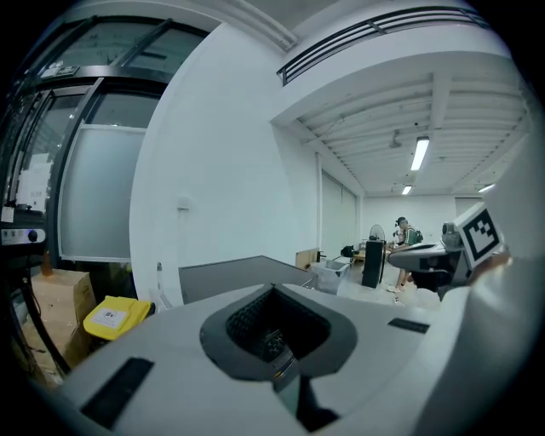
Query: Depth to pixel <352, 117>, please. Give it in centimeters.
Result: 134.5
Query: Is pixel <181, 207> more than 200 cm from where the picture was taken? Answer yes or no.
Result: No
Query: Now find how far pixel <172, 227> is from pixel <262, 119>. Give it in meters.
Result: 1.486
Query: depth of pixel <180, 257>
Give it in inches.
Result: 32.3
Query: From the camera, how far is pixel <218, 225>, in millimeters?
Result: 1028
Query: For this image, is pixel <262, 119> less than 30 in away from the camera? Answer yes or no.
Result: No
